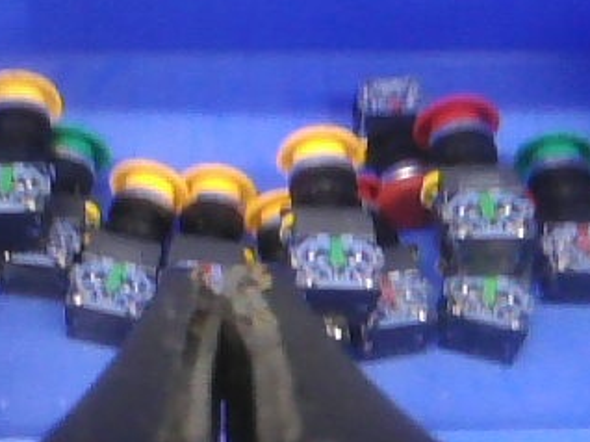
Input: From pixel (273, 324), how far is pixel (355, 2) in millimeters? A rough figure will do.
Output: Estimated: 406mm.
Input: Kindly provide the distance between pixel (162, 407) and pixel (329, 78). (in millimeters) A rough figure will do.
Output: It's about 434mm.
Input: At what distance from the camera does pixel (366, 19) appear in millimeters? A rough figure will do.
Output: That's 495mm.
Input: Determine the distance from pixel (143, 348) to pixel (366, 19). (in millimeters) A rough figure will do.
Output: About 422mm apart.
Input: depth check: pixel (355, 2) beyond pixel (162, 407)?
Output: yes
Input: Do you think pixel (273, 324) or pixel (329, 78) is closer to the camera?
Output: Closer: pixel (273, 324)
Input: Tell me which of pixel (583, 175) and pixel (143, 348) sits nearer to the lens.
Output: Should be pixel (143, 348).
